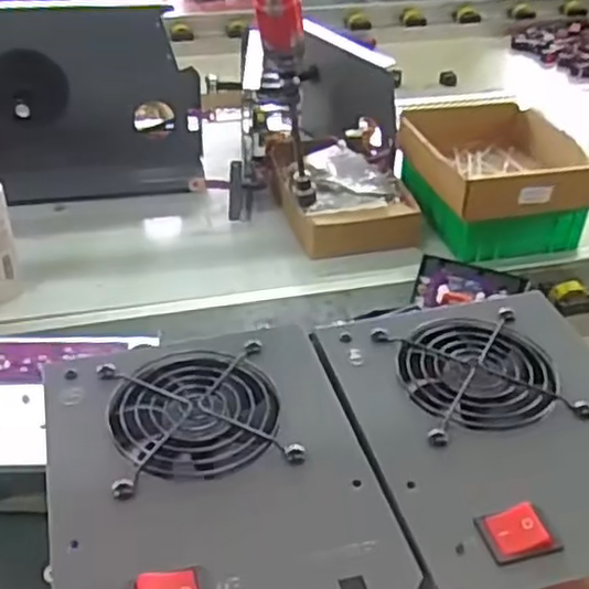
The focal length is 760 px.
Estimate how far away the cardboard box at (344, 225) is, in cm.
99.0
